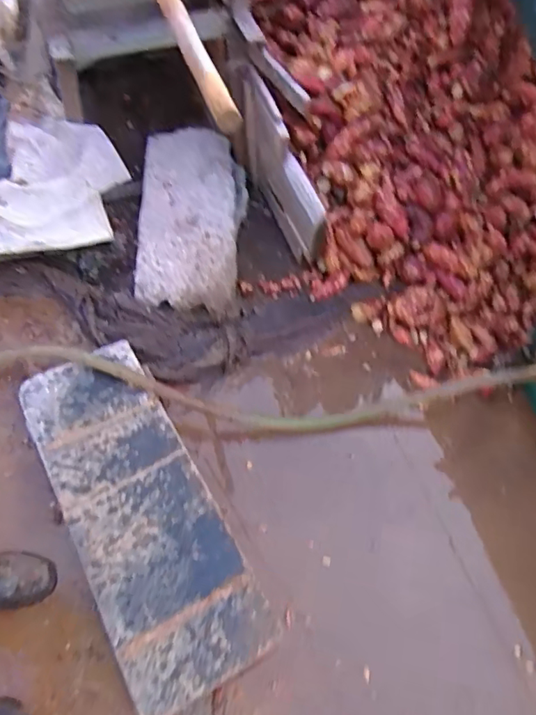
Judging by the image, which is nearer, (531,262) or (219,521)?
(219,521)

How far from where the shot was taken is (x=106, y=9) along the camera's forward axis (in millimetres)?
1452

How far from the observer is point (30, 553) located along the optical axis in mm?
1303

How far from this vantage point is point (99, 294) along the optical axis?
1693 millimetres

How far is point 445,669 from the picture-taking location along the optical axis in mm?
1241

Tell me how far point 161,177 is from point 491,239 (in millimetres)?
1080

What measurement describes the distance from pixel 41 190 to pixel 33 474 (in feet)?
2.732

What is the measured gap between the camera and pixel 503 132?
180.0cm

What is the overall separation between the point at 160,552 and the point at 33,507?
383mm

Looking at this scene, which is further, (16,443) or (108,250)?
(108,250)

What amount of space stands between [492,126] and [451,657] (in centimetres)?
152.1

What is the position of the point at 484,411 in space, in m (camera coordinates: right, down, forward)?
(0.608, 0.151, 1.602)

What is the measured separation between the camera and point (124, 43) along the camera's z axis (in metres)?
1.547

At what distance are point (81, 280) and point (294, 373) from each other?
0.758 metres

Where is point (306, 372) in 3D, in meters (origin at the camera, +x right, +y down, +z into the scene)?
(0.111, 0.042, 1.628)

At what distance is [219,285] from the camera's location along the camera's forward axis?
5.490 ft

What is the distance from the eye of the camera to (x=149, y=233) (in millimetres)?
1722

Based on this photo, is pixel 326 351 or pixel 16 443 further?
pixel 326 351

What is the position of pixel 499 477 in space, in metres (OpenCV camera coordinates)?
(0.632, 0.327, 1.557)

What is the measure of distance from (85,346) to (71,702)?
899 mm

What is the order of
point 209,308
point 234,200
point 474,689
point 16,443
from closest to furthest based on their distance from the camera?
point 474,689
point 16,443
point 209,308
point 234,200

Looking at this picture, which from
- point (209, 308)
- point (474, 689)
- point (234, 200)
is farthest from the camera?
point (234, 200)

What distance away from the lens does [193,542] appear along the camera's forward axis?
4.014 feet
